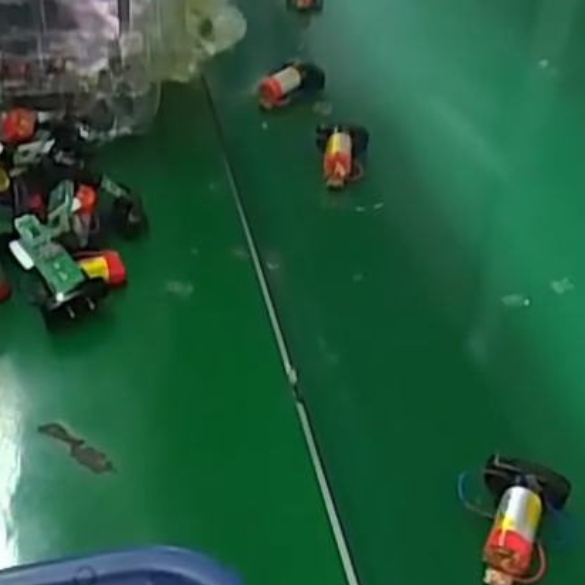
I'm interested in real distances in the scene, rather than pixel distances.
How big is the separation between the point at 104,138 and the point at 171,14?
0.269ft

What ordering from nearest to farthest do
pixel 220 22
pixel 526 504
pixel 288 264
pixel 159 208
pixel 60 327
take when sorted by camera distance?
1. pixel 526 504
2. pixel 60 327
3. pixel 288 264
4. pixel 159 208
5. pixel 220 22

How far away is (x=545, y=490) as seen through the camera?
351mm

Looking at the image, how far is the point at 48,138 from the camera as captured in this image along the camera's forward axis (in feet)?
1.576

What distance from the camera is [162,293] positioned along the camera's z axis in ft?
1.468

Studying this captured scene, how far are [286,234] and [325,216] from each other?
1.06 inches

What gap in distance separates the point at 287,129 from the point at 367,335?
23.1 centimetres

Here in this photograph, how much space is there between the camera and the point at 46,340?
42.7cm

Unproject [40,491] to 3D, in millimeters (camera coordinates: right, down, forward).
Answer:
(-97, 77, 347)

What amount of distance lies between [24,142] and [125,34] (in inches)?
3.24

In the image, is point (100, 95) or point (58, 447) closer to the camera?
point (58, 447)

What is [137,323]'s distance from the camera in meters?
0.438

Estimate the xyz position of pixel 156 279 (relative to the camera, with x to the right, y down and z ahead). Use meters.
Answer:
(-0.068, -0.007, 0.452)

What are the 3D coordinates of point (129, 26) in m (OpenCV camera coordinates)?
(-0.089, -0.146, 0.490)

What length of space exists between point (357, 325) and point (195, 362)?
81 mm

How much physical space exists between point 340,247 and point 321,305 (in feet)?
0.176

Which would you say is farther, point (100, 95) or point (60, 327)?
point (100, 95)

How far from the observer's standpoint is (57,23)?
1.610ft

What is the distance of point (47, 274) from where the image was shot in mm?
419

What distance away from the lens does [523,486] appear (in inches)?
13.62

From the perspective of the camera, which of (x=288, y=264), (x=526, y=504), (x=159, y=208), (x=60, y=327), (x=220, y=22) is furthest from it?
(x=220, y=22)

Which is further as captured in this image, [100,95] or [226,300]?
[100,95]

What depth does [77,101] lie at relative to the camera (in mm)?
516
